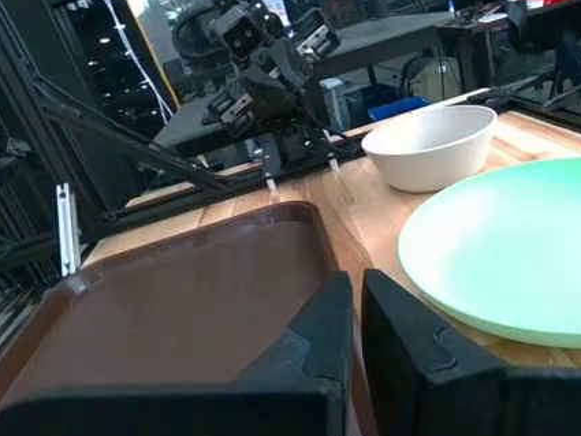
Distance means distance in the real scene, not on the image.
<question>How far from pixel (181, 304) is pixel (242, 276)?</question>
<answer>Approximately 72mm.</answer>
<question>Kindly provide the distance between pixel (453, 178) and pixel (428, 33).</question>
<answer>Approximately 689mm.</answer>
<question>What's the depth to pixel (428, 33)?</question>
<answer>Approximately 1059mm.</answer>
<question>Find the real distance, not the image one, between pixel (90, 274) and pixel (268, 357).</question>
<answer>Approximately 604mm.</answer>
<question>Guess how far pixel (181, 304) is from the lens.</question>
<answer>Approximately 482mm.</answer>
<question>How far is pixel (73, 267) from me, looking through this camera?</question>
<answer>Approximately 683mm.</answer>
